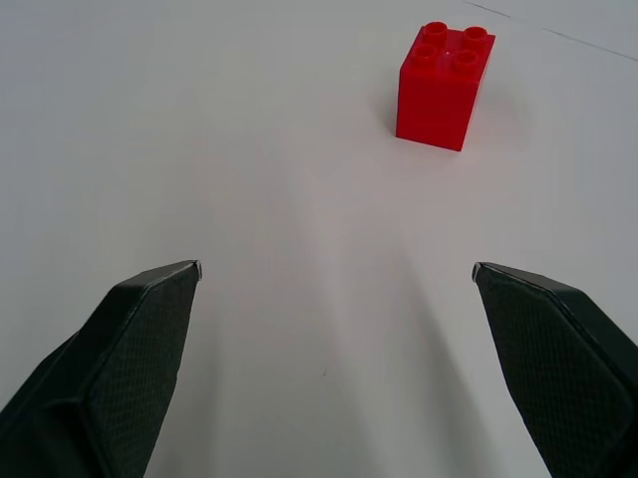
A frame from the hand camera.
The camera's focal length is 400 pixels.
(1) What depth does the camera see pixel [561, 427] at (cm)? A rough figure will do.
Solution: About 7 cm.
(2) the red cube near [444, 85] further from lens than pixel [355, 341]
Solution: Yes.
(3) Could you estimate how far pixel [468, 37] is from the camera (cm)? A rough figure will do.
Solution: About 16 cm.
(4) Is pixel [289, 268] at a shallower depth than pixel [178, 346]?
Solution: No.
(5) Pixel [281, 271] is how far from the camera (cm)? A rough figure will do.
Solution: About 15 cm.
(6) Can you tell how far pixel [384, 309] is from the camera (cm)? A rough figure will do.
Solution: About 14 cm.
